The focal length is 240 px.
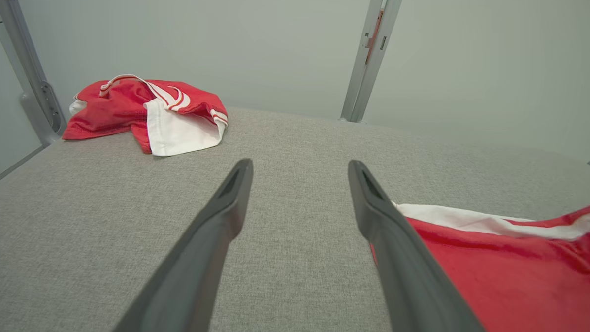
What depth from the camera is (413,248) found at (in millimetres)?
66

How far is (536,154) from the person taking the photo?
0.489 m

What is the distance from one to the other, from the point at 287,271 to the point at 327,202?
93 millimetres

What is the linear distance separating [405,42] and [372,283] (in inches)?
26.14

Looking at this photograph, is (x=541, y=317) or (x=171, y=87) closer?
(x=541, y=317)

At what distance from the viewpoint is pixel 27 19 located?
60.6 centimetres

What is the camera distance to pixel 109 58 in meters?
0.679

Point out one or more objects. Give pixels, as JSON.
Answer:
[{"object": "crumpled garment", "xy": [145, 113]}]

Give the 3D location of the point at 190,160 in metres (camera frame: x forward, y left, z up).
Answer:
(0.306, 0.133, 0.007)

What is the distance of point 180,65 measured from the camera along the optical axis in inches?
27.19

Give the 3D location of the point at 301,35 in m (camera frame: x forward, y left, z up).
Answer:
(0.640, -0.017, 0.357)

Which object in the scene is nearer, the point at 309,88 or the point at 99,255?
the point at 99,255

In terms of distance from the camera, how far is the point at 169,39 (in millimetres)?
647

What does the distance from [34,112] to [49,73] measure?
0.487 ft

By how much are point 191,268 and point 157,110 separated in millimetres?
319

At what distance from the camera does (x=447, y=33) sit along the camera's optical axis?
628 millimetres

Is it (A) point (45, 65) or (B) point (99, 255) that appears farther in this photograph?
(A) point (45, 65)

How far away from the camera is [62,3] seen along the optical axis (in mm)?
587
